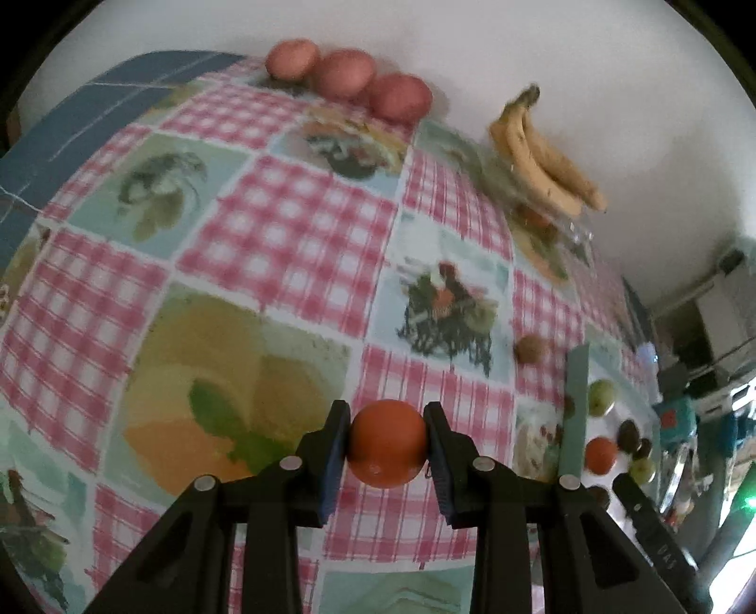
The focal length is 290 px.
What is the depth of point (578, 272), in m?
0.350
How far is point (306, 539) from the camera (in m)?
0.114
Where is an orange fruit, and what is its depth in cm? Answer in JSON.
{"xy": [387, 453], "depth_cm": 9.2}
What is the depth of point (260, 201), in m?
0.175
